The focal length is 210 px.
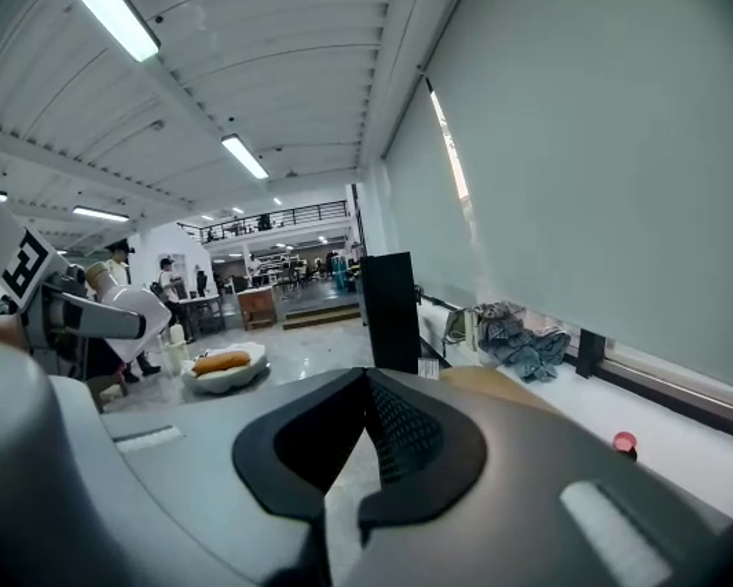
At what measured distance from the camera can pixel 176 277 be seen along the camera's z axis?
4.438 m

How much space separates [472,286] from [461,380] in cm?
85.9

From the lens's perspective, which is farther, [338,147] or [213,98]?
[338,147]

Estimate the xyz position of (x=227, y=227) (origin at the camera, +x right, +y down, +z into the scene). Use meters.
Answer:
(-4.114, -1.853, 5.222)

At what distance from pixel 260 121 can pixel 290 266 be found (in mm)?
4224

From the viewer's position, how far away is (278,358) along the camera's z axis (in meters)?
2.545

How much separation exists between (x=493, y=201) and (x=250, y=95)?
2.431 metres

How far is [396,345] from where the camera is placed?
5.554 feet

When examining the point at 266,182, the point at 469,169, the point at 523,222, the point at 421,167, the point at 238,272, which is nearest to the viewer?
the point at 523,222

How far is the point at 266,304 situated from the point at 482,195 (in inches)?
167.62

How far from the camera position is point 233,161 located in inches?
97.08

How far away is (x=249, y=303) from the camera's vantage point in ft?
13.298

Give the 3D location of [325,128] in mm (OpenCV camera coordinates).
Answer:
(-571, -2244, 2282)

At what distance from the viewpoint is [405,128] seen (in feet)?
6.134

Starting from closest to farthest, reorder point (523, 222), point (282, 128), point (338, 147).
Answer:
point (523, 222) → point (282, 128) → point (338, 147)

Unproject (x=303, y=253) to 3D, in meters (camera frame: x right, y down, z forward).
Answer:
(-1.905, -1.176, 5.981)

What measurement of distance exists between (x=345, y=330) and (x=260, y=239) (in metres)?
4.129

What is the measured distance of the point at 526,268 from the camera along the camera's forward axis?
0.948 meters

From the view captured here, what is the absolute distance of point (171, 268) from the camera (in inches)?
168.11

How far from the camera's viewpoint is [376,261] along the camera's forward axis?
156.1cm

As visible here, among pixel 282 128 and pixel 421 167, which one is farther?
pixel 282 128

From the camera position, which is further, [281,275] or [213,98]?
[281,275]

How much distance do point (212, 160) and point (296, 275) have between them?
154.58 inches
